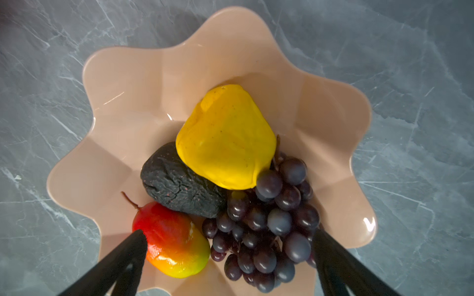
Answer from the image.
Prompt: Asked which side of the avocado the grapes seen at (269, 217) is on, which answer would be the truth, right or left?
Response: right

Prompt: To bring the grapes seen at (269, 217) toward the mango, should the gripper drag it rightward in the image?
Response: no

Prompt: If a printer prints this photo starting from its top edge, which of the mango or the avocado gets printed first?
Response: the avocado

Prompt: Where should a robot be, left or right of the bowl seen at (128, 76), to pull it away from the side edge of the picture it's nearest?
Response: right

